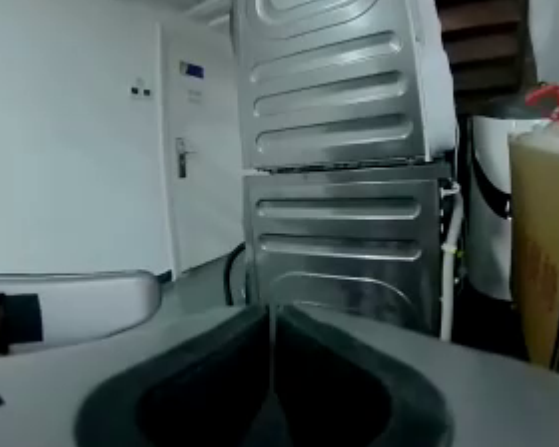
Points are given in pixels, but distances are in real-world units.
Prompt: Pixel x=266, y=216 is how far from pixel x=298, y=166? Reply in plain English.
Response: The vector from pixel x=298, y=166 to pixel x=266, y=216 has a length of 16.6 cm.

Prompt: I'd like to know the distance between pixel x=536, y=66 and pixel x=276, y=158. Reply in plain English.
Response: The straight-line distance between pixel x=536, y=66 and pixel x=276, y=158 is 219.9 cm.

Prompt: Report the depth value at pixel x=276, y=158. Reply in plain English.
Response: Pixel x=276, y=158 appears at a camera distance of 75.6 cm.

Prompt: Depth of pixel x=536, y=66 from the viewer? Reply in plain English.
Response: Relative to the camera, pixel x=536, y=66 sits at a depth of 157.2 cm.

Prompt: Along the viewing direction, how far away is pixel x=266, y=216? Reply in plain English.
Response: Pixel x=266, y=216 sits 81.2 cm from the camera.

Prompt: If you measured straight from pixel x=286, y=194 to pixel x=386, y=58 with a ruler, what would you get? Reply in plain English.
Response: Pixel x=286, y=194 and pixel x=386, y=58 sit about 40.4 cm from each other.

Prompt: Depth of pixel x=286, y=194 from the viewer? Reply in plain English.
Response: From the lens, pixel x=286, y=194 is about 76.7 cm away.

